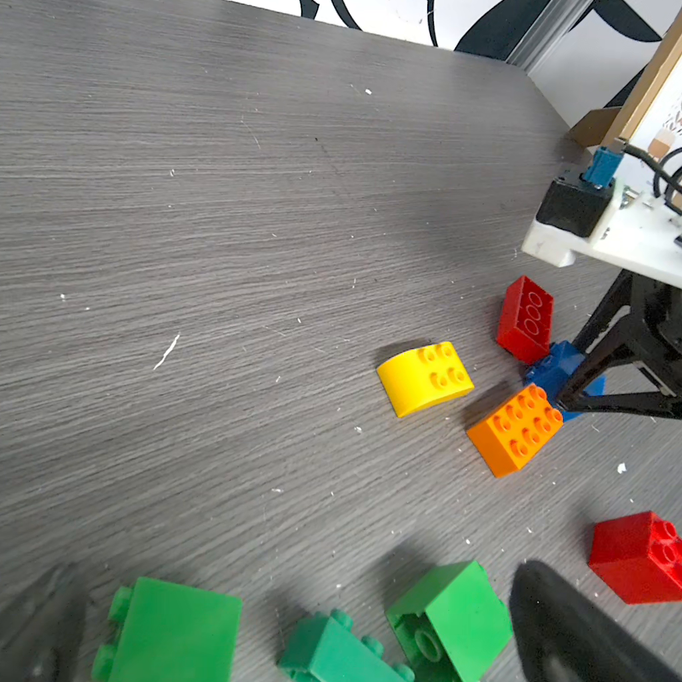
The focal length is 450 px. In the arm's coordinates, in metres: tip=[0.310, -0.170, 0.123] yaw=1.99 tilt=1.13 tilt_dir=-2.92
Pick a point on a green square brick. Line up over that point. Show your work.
Green square brick: pixel (173, 645)
Going straight down, the gripper lands at: (202, 624)
Gap right in the picture ≈ -0.009 m
Gap up in the picture ≈ -0.006 m
Picture right, in the arm's axes = (cos(yaw), sin(yaw)) = (cos(1.99), sin(1.99)) = (-0.407, 0.913)
Picture up, in the arm's axes = (-sin(yaw), cos(yaw)) = (-0.913, -0.407)
Move = gap right × picture right + gap up × picture up = -0.009 × (-0.407, 0.913) + (-0.006) × (-0.913, -0.407) = (0.009, -0.006) m
Goal = tip + move = (0.310, -0.170) + (0.009, -0.006) = (0.319, -0.176) m
Distance to move = √(0.009² + (-0.006)²) = 0.011 m
Lined up before the move (within 0.02 m)? 0.011 < 0.02, so yes
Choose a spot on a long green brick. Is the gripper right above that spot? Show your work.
Long green brick: pixel (359, 680)
Going straight down, the gripper lands at: (202, 624)
Gap right in the picture ≈ 0.060 m
Gap up in the picture ≈ -0.015 m
Picture right, in the arm's axes = (cos(yaw), sin(yaw)) = (cos(1.99), sin(1.99)) = (-0.407, 0.913)
Picture up, in the arm's axes = (-sin(yaw), cos(yaw)) = (-0.913, -0.407)
Move = gap right × picture right + gap up × picture up = 0.060 × (-0.407, 0.913) + (-0.015) × (-0.913, -0.407) = (-0.011, 0.061) m
Goal = tip + move = (0.310, -0.170) + (-0.011, 0.061) = (0.299, -0.109) m
Distance to move = √((-0.011)² + 0.061²) = 0.062 m
Lined up (within 0.02 m)? 0.062 ≥ 0.02, so no
